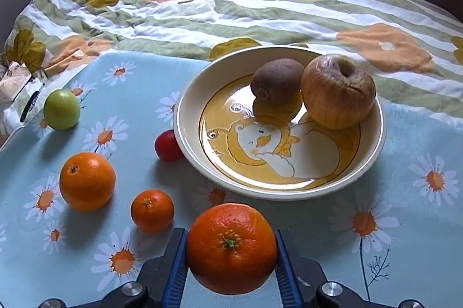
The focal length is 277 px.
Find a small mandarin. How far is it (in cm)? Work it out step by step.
Location: (152, 211)
Edges: (152, 189), (152, 234)
Apparent size = 234 − 189 = 45 px
True size ≈ 3.7 cm
Distance = focal length × true size ÷ apparent size = 277 × 3.7 ÷ 45 = 22.8 cm
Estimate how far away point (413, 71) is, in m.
0.561
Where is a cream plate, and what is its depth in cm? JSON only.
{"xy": [371, 153], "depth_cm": 20.7}
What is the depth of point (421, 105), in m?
0.505
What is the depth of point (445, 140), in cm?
24.2
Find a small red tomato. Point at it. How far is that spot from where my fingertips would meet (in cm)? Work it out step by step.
Where the fingertips would meet: at (230, 243), depth ≈ 12.9 cm
Small red tomato: at (166, 146), depth ≈ 25.4 cm
Ahead = object depth − fingertip depth = 25.4 − 12.9 = 12.5 cm
Right of the fingertips ≈ -5.9 cm
Down from the fingertips ≈ -5.6 cm
Distance = √(ahead² + right² + down²) = √(12.5² + (-5.9)² + (-5.6)²) = 14.9 cm
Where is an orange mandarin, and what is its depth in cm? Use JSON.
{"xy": [232, 251], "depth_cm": 10.0}
